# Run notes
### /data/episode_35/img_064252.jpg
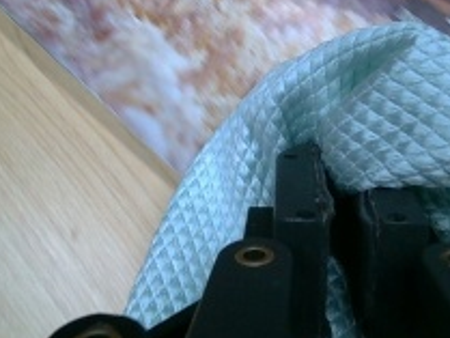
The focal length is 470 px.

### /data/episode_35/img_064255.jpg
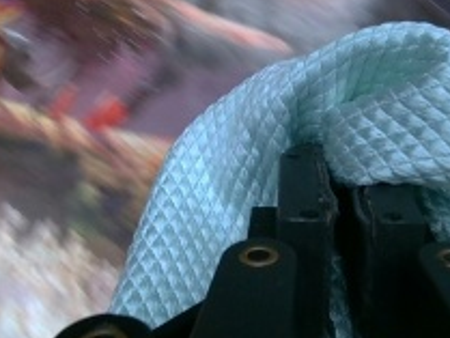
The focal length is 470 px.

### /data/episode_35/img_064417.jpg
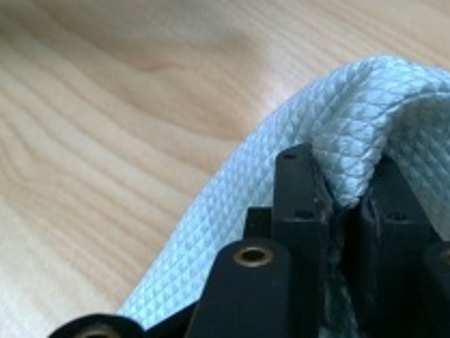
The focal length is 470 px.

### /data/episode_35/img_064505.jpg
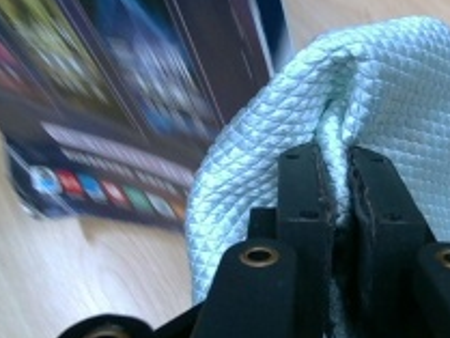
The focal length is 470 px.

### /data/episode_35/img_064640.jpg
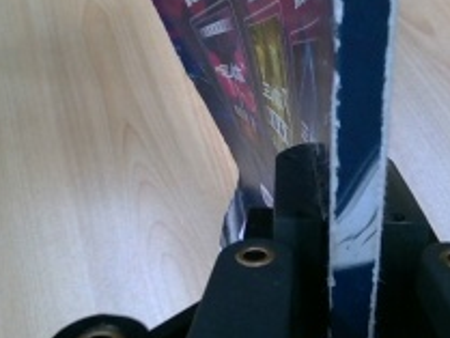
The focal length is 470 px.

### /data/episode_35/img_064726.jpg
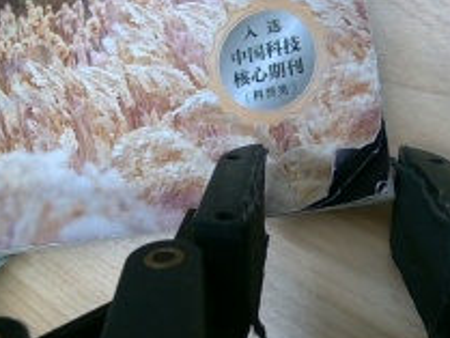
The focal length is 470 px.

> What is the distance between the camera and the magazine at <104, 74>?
~12.8cm.
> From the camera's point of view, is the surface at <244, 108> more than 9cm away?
Yep.
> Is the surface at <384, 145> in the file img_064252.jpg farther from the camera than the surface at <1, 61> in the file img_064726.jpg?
Nope.
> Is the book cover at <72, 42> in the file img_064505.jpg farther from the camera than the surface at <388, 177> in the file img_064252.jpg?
Yep.
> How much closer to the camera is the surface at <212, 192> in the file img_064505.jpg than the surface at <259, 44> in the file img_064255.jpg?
2.3cm.
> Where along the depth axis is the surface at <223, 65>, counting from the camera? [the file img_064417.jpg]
~20.2cm.
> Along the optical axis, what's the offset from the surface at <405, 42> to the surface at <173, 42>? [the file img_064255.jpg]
~4.7cm.
